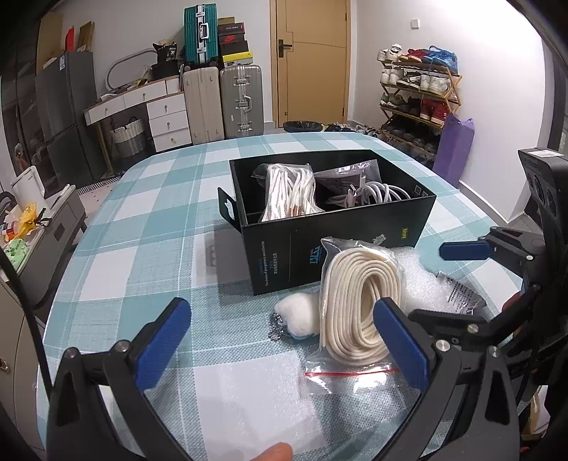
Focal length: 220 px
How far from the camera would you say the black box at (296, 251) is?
From the lens, the black box at (296, 251) is about 15.4 cm away.
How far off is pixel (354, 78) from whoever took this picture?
The camera is separated from pixel (354, 78) by 198.2 cm.
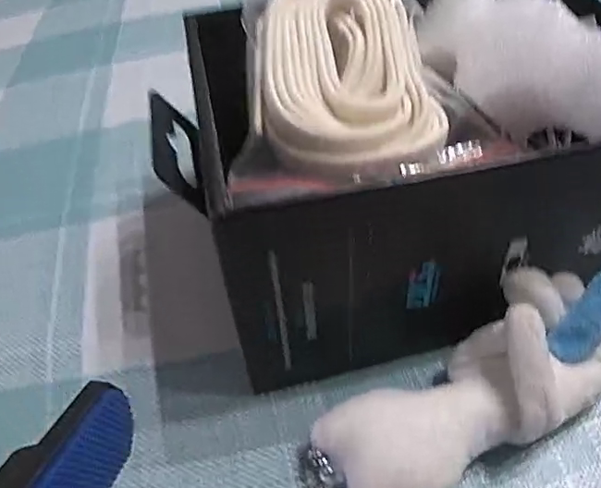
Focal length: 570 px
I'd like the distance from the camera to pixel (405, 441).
In this image, the depth of pixel (405, 441) is roughly 13.2 cm.
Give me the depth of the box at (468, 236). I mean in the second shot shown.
The camera sees the box at (468, 236) at a depth of 14.0 cm.
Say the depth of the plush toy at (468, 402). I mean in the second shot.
Measured from the camera, the plush toy at (468, 402) is 13.9 cm away.
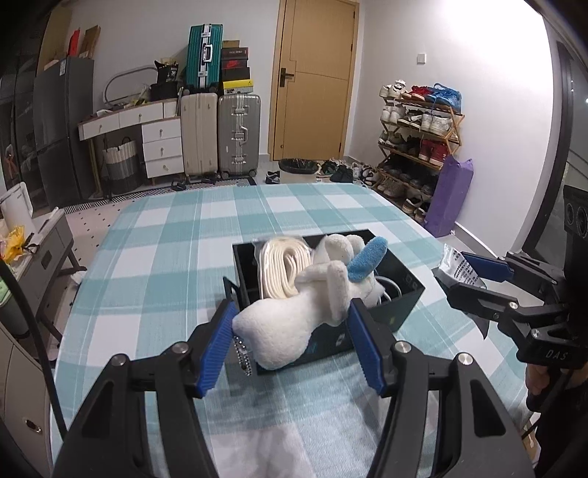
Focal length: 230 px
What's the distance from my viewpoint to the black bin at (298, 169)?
The black bin at (298, 169) is at a depth of 123.3 cm.
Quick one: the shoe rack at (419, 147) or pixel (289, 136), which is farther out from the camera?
Comparing the shoe rack at (419, 147) and pixel (289, 136), the more distant object is pixel (289, 136).
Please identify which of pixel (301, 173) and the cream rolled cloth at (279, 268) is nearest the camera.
For pixel (301, 173) versus the cream rolled cloth at (279, 268), closer to the camera is the cream rolled cloth at (279, 268).
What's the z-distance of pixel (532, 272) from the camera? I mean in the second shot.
In camera coordinates, pixel (532, 272) has a depth of 15.3 cm.
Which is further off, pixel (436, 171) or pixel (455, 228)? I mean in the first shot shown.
Measured from the camera, the farther of pixel (436, 171) and pixel (455, 228) is pixel (436, 171).
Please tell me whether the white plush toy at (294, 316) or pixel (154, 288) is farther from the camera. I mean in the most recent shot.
Given the white plush toy at (294, 316) and pixel (154, 288), the farther one from the lens is pixel (154, 288).
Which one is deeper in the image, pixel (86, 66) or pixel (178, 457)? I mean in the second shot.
Between pixel (178, 457) and pixel (86, 66), the one lying at greater depth is pixel (86, 66).
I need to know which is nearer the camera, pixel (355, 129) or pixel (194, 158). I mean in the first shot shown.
Pixel (355, 129) and pixel (194, 158) differ in depth, and the closer of them is pixel (194, 158).
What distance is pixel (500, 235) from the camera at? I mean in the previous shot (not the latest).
The z-distance from the camera to pixel (500, 235) is 14.3 cm.
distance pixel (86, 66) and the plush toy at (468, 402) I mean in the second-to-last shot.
The distance separating pixel (86, 66) and the plush toy at (468, 402) is roughly 30.8 cm.
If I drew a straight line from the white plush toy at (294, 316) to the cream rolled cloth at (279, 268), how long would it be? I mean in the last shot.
The distance of the white plush toy at (294, 316) from the cream rolled cloth at (279, 268) is about 9.6 cm.
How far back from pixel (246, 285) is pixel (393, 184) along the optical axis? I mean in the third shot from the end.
From the viewpoint, pixel (393, 184) is farther than pixel (246, 285) by approximately 3.0 cm.
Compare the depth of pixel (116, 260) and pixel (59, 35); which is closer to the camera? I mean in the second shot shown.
Comparing pixel (116, 260) with pixel (59, 35), the nearer to the camera is pixel (116, 260).
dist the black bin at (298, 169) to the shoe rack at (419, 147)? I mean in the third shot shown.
From the black bin at (298, 169) to the shoe rack at (419, 147) it is 94.2 cm.
